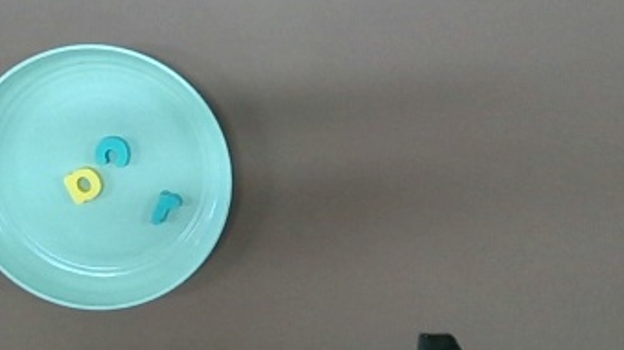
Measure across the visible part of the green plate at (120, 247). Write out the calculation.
True size ≈ 19.5 cm
Edges: (94, 46), (94, 308)
Size in pixels = 308 - 46 = 262 px
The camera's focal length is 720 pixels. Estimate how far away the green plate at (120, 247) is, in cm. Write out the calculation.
Distance from the camera = focal length * true size / size in pixels = 720 * 19.5 / 262 = 53.6 cm
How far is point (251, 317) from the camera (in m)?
0.555
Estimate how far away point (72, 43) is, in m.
0.523
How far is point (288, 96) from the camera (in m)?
0.530
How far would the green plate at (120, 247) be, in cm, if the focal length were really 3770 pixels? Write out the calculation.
Distance from the camera = focal length * true size / size in pixels = 3770 * 19.5 / 262 = 280.6 cm
